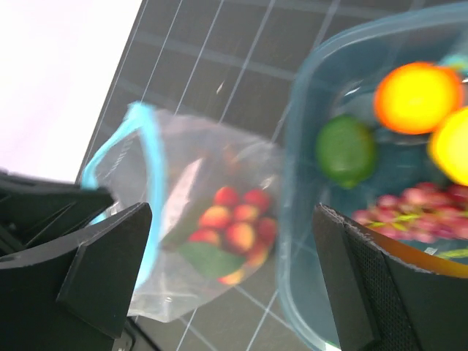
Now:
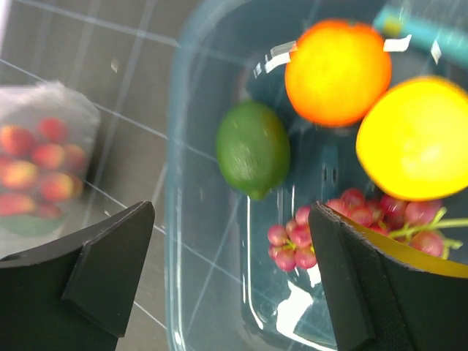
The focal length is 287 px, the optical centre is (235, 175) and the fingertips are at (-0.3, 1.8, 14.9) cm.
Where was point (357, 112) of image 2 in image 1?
[432, 125]
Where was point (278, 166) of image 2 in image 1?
[368, 162]
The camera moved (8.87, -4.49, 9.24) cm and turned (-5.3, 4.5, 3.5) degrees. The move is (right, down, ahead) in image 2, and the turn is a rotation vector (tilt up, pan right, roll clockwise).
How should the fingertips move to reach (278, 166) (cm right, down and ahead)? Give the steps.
Same point in image 1: (368, 162)
Lens distortion: small
Without the rotation = (368, 162) rotated by (5.3, -4.5, -3.5) degrees = (341, 129)
Disparity in x = 341 - 278 = 63 px
Pixels from centre = 341 - 235 = 106 px
Depth = (focal length × move right - pixels from centre × move ahead) / disparity = (287 × 8.87 - 106 × 9.24) / 63 = (2545.69 - 979.44) / 63 = 1566.25 / 63 = 24.9 cm
Right of the camera = (x - centre x) × depth / focal length = (278 - 235) × 24.9 / 287 = 3.7 cm
Down from the camera = (y - centre y) × depth / focal length = (166 - 175) × 24.9 / 287 = -0.8 cm
From the fingertips = (right, down, depth) - fingertips = (3.7, -0.8, 24.9) - (-0.3, 1.8, 14.9) = (4.0, -2.6, 10.0) cm
Would closing now pinch that exact spot? no
